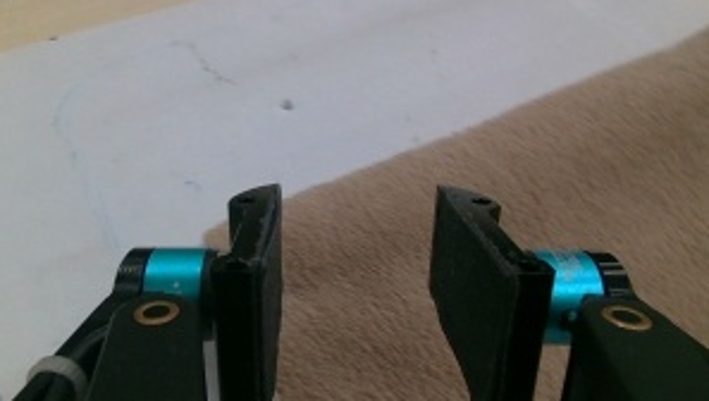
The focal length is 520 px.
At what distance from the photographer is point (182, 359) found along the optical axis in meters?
0.06

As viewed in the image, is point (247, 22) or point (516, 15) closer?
point (247, 22)

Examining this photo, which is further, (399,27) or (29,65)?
(399,27)

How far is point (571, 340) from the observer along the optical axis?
7.5 centimetres

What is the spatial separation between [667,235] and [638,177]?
0.076 ft

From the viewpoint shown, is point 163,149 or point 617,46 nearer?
point 163,149

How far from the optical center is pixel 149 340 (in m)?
0.06

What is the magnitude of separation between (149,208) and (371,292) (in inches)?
3.61

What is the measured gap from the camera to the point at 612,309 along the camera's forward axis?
73 millimetres

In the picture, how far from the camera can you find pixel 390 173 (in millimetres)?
191

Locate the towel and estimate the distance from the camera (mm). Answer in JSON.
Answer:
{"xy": [569, 192], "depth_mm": 189}

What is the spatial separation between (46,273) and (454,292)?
0.480ft

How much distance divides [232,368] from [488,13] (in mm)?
268

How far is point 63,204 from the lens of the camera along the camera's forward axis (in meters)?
0.19

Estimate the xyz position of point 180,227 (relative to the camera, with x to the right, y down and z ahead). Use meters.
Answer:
(-0.065, 0.010, 0.188)

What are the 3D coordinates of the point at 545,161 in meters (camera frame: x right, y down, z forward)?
(0.068, -0.014, 0.194)

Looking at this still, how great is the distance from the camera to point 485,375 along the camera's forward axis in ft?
0.27

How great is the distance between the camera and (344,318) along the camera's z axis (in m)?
0.15
